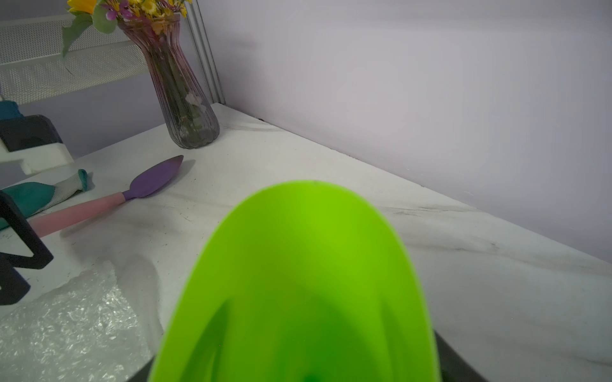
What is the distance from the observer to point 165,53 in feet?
1.250

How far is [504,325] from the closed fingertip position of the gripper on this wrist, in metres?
0.220

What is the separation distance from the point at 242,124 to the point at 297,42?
8.79 inches

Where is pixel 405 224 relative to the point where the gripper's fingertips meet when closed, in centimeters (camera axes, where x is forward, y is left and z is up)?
(18.9, -13.6, 0.4)

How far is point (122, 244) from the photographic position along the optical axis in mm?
293

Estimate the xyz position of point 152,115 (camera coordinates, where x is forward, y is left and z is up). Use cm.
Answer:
(58.4, 40.8, 18.3)

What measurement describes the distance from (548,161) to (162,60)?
579 mm

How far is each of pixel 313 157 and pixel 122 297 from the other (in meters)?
0.329

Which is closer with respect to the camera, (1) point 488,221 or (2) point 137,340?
(2) point 137,340

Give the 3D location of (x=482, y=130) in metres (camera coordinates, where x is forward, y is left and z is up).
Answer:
(0.271, -0.228, 0.067)

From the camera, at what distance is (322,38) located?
0.367 metres

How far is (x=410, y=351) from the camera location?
67 mm

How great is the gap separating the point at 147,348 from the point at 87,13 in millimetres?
426

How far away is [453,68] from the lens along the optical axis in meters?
0.263

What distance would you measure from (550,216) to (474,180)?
0.280ft

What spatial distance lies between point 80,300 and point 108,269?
0.119ft

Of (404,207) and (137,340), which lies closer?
(137,340)

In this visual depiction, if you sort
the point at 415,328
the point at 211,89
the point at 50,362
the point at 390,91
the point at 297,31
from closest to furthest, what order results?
1. the point at 415,328
2. the point at 50,362
3. the point at 390,91
4. the point at 297,31
5. the point at 211,89

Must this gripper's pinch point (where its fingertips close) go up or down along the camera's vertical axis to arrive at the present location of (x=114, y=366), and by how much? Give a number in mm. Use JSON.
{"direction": "down", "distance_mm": 100}

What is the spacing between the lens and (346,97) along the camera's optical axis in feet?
1.262

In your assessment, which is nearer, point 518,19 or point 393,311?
point 393,311

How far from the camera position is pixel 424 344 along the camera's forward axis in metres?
0.061

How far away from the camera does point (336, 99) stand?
40.3 centimetres

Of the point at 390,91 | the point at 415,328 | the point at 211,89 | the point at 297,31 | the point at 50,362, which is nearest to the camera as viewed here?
the point at 415,328

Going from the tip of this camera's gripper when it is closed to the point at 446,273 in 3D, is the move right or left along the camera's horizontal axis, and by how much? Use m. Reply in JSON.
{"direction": "right", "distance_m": 0.157}

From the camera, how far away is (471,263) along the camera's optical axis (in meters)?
0.240

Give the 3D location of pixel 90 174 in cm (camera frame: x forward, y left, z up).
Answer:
(42.5, 42.1, 2.2)
